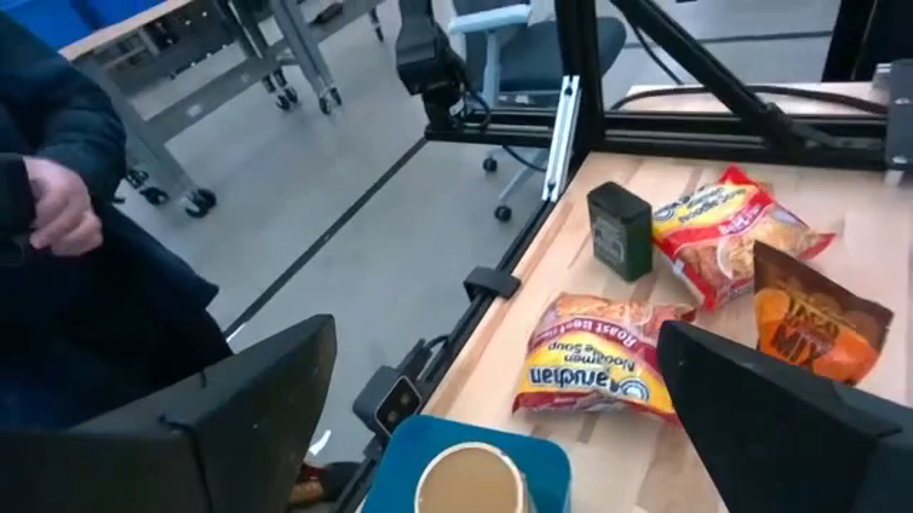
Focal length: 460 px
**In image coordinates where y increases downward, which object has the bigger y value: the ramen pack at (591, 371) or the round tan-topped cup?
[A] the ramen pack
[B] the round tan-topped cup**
[B]

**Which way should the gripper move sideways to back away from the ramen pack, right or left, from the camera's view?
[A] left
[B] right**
[A]

